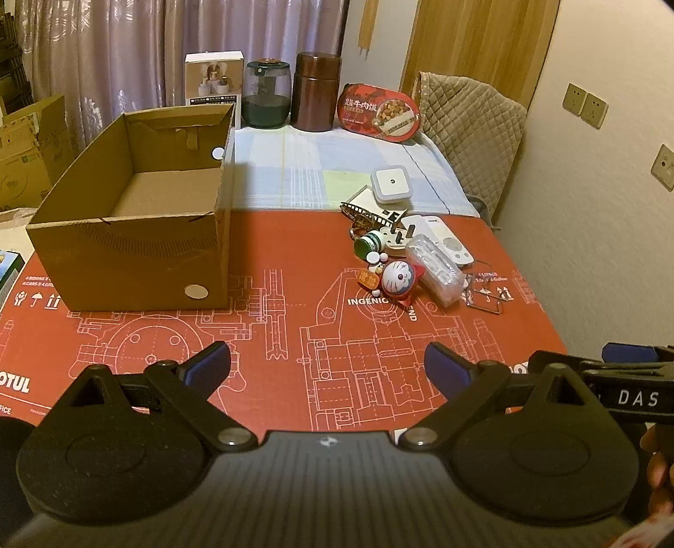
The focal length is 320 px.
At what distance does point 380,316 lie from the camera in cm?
36.8

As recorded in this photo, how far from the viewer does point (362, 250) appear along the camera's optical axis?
0.42 m

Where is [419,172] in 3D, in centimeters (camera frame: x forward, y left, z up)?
(65.1, -18.0, 21.8)

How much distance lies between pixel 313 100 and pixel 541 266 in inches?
34.26

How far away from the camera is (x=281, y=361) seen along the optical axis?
0.31m

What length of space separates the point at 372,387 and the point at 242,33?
1.59 meters

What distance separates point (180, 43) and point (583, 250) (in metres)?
1.81

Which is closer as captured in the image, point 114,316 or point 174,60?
point 114,316

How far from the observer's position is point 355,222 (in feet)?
1.52

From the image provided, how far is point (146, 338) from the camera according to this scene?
29.2 centimetres

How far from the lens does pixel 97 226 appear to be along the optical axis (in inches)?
8.76

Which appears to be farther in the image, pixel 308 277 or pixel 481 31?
pixel 481 31

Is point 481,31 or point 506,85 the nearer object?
point 481,31

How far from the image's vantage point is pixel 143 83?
1.20 m

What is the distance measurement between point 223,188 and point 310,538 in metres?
0.32

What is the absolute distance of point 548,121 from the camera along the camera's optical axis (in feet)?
2.60

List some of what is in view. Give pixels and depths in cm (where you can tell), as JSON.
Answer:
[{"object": "white carton", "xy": [215, 77], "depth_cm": 56.4}, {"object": "clear plastic case", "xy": [437, 269]}, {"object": "small green-capped bottle", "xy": [368, 243], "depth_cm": 41.3}, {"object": "open cardboard box", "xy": [136, 234], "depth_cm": 24.1}, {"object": "white square gadget", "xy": [390, 183], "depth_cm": 51.2}, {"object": "red food tray", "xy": [379, 111], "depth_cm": 70.9}]

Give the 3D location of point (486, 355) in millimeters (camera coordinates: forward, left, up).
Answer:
(345, -179, -98)
